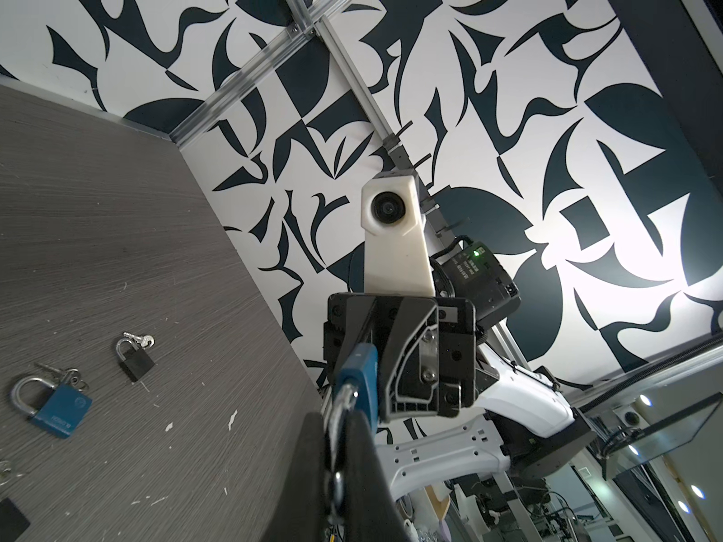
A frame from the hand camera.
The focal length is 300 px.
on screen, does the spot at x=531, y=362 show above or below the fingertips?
Above
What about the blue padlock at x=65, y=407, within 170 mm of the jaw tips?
No
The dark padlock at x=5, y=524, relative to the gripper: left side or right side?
Left
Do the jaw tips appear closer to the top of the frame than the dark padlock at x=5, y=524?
Yes
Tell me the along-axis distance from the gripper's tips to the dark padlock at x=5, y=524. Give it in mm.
About 63 mm
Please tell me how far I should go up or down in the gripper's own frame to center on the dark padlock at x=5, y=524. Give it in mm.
182 mm down
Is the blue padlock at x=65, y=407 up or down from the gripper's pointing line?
Down
